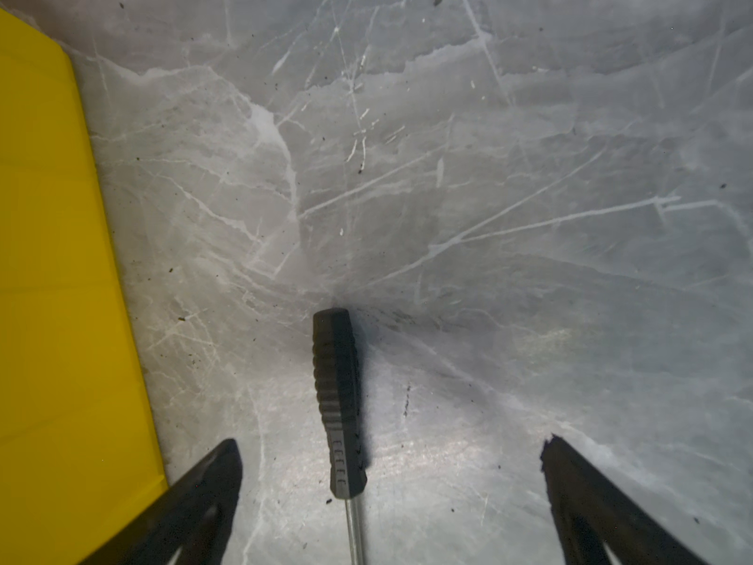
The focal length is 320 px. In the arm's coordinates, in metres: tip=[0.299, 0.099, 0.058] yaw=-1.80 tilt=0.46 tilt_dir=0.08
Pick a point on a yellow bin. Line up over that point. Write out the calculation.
Yellow bin: at (55, 456)
Spot straight below the gripper: (405, 390)
Error right in the picture ~ -0.121 m
Error up in the picture ~ -0.011 m
Picture right, in the arm's axes = (cos(yaw), sin(yaw)) = (cos(-1.80), sin(-1.80)) = (-0.227, -0.974)
Picture up, in the arm's axes = (-sin(yaw), cos(yaw)) = (0.974, -0.227)
Move = error right * picture right + error up * picture up = -0.121 * (-0.227, -0.974) + (-0.011) * (0.974, -0.227) = (0.017, 0.120) m
Target = tip + move = (0.299, 0.099) + (0.017, 0.120) = (0.316, 0.219) m
Distance to move = sqrt(0.017**2 + 0.120**2) = 0.121 m
Already lined up (within 0.02 m)? 0.121 >= 0.02, so no
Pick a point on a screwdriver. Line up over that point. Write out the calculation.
Screwdriver: at (338, 389)
Spot straight below the gripper: (405, 390)
Error right in the picture ~ -0.026 m
Error up in the picture ~ 0.005 m
Picture right, in the arm's axes = (cos(yaw), sin(yaw)) = (cos(-1.80), sin(-1.80)) = (-0.227, -0.974)
Picture up, in the arm's axes = (-sin(yaw), cos(yaw)) = (0.974, -0.227)
Move = error right * picture right + error up * picture up = -0.026 * (-0.227, -0.974) + 0.005 * (0.974, -0.227) = (0.011, 0.024) m
Target = tip + move = (0.299, 0.099) + (0.011, 0.024) = (0.310, 0.123) m
Distance to move = sqrt(0.011**2 + 0.024**2) = 0.026 m
Already lined up (within 0.02 m)? 0.026 >= 0.02, so no
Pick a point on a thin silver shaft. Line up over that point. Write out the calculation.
Thin silver shaft: at (353, 519)
Spot straight below the gripper: (405, 390)
Error right in the picture ~ -0.025 m
Error up in the picture ~ -0.057 m
Picture right, in the arm's axes = (cos(yaw), sin(yaw)) = (cos(-1.80), sin(-1.80)) = (-0.227, -0.974)
Picture up, in the arm's axes = (-sin(yaw), cos(yaw)) = (0.974, -0.227)
Move = error right * picture right + error up * picture up = -0.025 * (-0.227, -0.974) + (-0.057) * (0.974, -0.227) = (-0.050, 0.037) m
Target = tip + move = (0.299, 0.099) + (-0.050, 0.037) = (0.249, 0.136) m
Distance to move = sqrt((-0.050)**2 + 0.037**2) = 0.062 m
Already lined up (within 0.02 m)? 0.062 >= 0.02, so no
